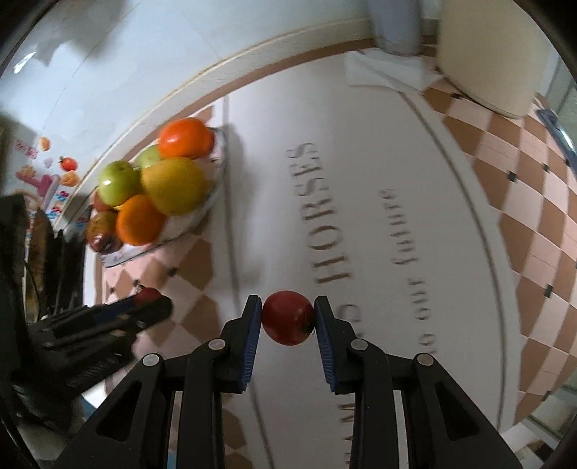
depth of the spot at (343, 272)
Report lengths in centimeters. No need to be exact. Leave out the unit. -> 17
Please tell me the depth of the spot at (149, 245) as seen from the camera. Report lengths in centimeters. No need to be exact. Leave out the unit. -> 23
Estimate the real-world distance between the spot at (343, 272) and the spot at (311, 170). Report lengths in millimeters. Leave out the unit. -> 98
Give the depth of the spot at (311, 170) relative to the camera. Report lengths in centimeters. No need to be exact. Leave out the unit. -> 20
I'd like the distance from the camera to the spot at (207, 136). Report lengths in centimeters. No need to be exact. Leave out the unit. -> 21
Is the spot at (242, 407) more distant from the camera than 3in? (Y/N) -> Y.
